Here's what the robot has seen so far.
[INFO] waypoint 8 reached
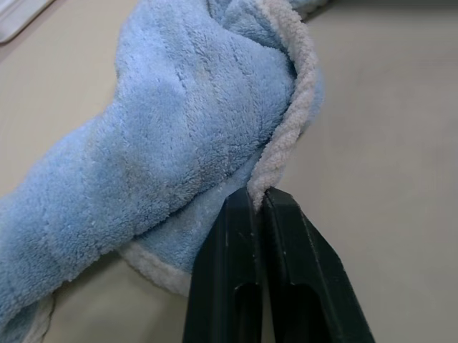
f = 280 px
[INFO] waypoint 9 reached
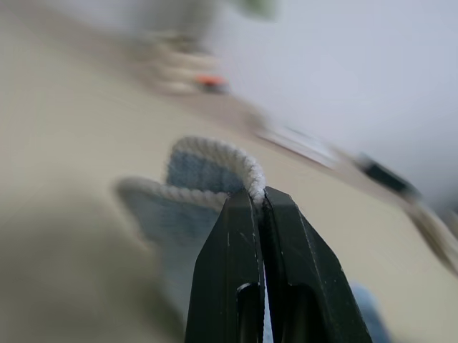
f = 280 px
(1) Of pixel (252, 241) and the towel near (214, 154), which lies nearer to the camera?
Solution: pixel (252, 241)
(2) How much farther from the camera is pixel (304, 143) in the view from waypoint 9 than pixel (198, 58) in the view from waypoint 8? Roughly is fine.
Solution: 47 cm
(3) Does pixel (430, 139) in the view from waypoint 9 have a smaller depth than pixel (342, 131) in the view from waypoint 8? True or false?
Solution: false
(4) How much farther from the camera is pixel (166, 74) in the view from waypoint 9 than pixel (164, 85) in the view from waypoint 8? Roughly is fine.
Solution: 38 cm
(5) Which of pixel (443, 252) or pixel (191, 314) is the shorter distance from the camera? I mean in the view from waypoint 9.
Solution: pixel (191, 314)
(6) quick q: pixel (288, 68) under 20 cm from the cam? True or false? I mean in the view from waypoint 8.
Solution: true
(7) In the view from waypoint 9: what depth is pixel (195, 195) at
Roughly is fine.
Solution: 10 cm
